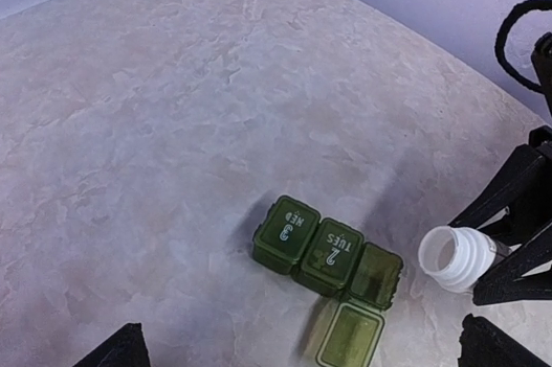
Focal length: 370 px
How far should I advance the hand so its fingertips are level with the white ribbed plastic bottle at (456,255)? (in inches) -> ~2.2 inches
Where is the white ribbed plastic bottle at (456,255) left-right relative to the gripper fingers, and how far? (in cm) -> right 6.9 centimetres
